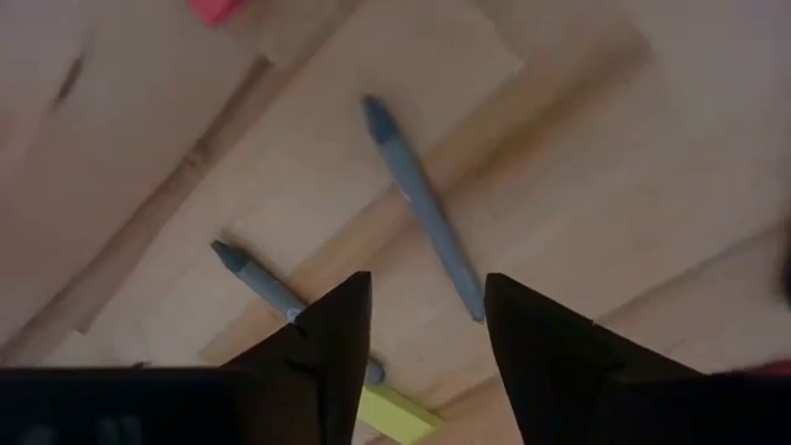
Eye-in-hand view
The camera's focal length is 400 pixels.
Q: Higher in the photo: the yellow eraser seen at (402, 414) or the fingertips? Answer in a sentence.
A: In the photo, the fingertips appear higher than the yellow eraser seen at (402, 414).
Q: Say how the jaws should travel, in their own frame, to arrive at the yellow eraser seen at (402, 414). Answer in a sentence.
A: Travel 0.8 centimetres left, 8.7 centimetres down and 4.4 centimetres forward.
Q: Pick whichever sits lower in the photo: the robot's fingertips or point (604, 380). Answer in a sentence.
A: In the photo, point (604, 380) appears lower than the robot's fingertips.
